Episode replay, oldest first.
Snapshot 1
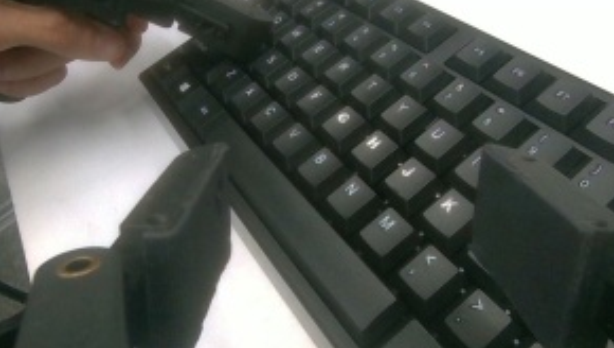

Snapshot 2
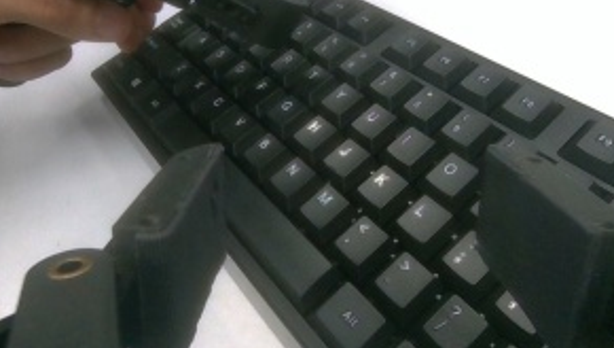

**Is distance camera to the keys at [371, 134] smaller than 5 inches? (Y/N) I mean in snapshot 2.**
N.

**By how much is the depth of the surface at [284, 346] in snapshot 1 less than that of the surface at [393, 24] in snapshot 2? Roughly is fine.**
2 inches.

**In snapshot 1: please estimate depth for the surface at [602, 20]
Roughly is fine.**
8 inches.

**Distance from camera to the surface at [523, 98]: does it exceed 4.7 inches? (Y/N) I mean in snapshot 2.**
Y.

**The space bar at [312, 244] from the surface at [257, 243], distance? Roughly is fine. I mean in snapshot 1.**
1 inch.

